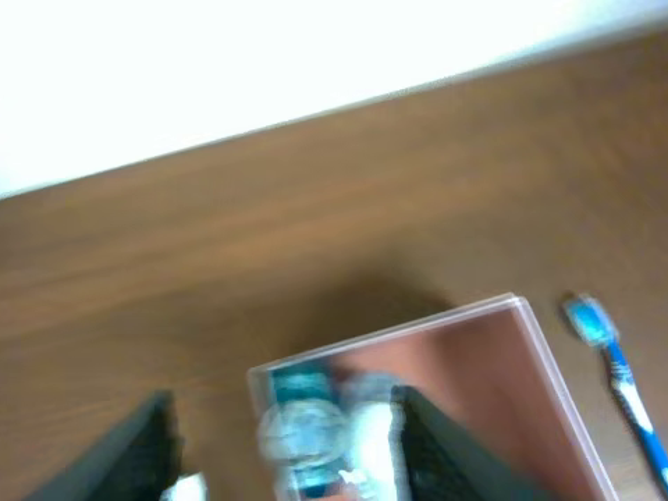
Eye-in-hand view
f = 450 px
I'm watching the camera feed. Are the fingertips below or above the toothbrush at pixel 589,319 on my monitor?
below
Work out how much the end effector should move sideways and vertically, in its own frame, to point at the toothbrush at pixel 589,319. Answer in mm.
260 millimeters to the right, then 151 millimeters down
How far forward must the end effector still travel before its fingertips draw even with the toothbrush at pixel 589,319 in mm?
253 millimeters
